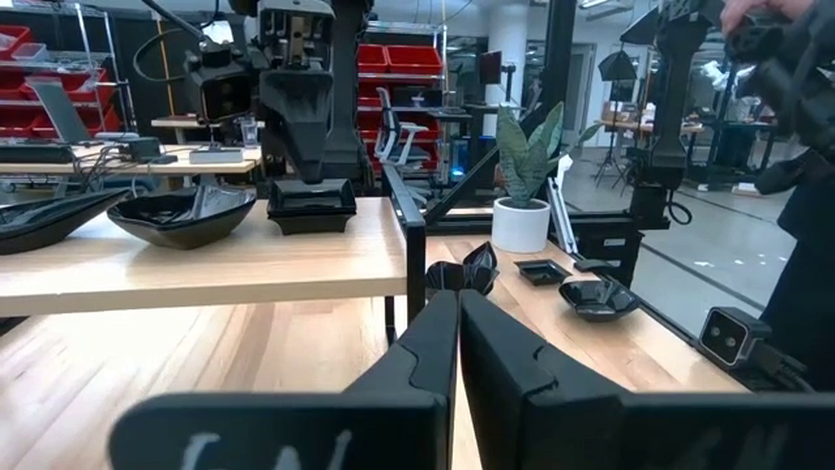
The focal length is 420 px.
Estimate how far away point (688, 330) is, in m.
0.458
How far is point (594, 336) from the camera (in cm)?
46.9
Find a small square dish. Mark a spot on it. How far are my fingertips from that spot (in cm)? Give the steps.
Where the fingertips would meet: at (460, 313), depth ≈ 11.0 cm
Small square dish: at (543, 273), depth ≈ 60.0 cm
Ahead = object depth − fingertip depth = 60.0 − 11.0 = 49.0 cm
Right of the fingertips ≈ 16.4 cm
Down from the fingertips ≈ 2.9 cm
Straight-line distance = √(ahead² + right² + down²) = √(49.0² + 16.4² + 2.9²) = 51.8 cm
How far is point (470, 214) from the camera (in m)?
0.809
